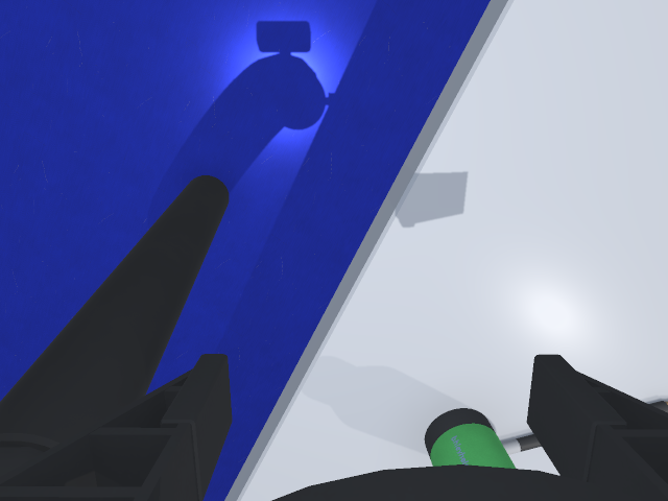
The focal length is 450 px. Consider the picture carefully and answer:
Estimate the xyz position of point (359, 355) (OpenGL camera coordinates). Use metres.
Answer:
(0.017, -0.068, -0.293)

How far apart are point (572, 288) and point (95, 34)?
34.99 inches

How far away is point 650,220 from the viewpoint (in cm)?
27.8

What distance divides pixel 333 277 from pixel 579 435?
0.953m

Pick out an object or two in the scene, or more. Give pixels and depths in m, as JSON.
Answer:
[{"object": "bottle", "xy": [464, 440], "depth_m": 0.291}]

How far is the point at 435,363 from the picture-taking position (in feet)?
0.988

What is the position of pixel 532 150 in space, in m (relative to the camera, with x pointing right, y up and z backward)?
(0.111, 0.056, -0.254)

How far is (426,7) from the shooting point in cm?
85.5

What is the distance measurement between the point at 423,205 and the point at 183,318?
89.9 cm

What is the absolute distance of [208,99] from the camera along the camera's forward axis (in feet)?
2.877

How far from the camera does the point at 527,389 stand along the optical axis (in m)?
0.317

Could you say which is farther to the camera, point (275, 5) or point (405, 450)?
point (275, 5)

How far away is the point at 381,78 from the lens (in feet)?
2.933

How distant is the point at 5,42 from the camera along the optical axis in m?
0.809

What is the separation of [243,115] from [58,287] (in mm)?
553

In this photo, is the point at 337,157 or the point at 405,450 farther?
the point at 337,157

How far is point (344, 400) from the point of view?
305 mm

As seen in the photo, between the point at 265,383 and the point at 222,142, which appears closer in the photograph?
the point at 222,142
